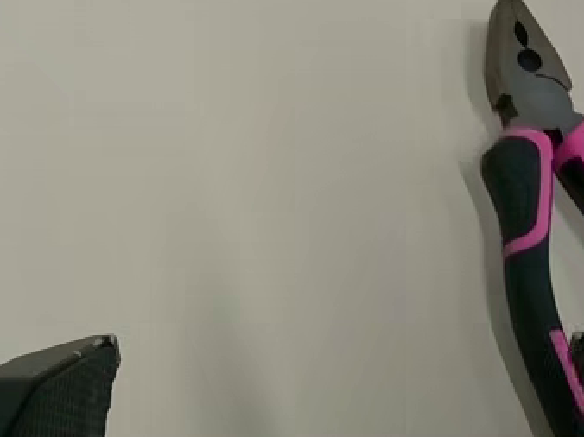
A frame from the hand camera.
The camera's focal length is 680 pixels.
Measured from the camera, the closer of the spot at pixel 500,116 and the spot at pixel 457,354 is the spot at pixel 457,354.
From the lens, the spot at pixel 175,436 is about 7 inches away.
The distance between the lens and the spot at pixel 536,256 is 8 inches.
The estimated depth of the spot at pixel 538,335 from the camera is 8 inches.
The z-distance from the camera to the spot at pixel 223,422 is 7 inches.
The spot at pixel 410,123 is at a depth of 9 inches.
